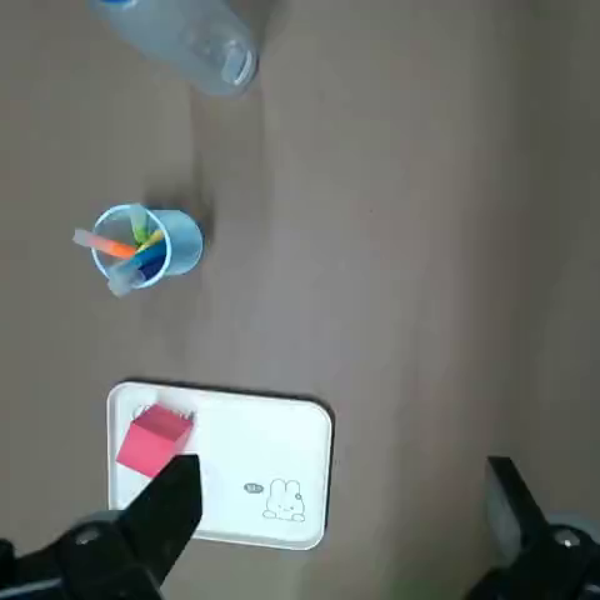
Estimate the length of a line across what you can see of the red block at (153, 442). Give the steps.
Actual span: about 8.4 cm
Edge pixels: (140, 471), (169, 409)
Span in the image = sqrt((169 - 140)^2 + (471 - 409)^2) = 68 px
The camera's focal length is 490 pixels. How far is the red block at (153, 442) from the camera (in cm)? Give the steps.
Depth = focal length * actual span / span in the image = 490 * 8.4 / 68 = 60.5 cm
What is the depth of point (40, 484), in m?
0.69
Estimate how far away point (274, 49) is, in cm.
56.9
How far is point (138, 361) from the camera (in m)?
0.65
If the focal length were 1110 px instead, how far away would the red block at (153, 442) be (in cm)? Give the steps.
Depth = focal length * actual span / span in the image = 1110 * 8.4 / 68 = 137.1 cm
